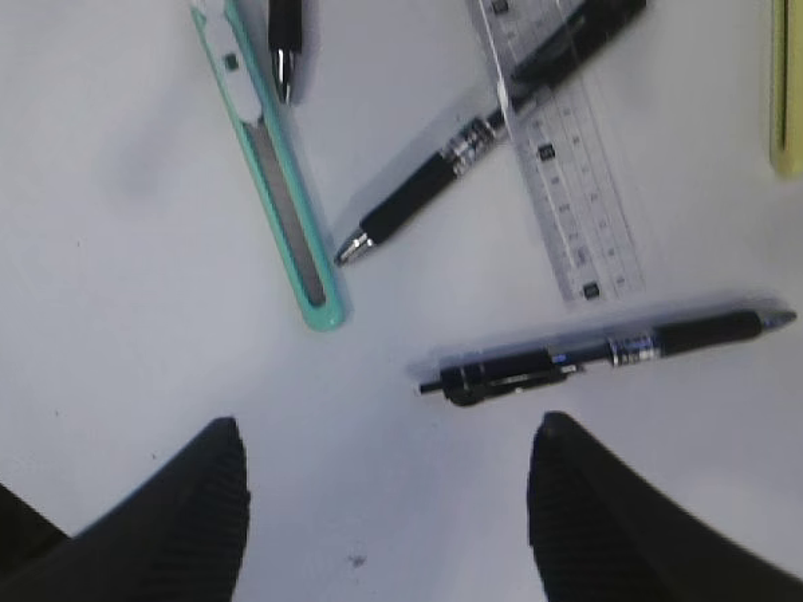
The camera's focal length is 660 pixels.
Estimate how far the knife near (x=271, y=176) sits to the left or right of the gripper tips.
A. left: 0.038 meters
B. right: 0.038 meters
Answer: A
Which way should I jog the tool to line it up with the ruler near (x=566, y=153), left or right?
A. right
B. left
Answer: A
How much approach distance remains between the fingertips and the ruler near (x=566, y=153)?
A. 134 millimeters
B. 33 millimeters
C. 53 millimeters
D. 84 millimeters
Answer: A
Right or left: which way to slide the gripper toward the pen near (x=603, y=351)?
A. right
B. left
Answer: A
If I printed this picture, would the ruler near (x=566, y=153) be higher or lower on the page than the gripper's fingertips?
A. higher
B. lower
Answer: A
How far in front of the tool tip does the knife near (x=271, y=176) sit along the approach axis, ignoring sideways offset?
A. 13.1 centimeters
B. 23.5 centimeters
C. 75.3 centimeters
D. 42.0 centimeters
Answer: A
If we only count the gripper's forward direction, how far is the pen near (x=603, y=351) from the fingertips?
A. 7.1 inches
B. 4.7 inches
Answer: B
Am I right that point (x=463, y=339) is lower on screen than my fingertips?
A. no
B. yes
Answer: A
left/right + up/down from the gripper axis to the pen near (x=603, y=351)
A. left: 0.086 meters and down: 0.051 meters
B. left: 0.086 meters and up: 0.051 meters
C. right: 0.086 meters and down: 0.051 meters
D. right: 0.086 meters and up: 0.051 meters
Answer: C
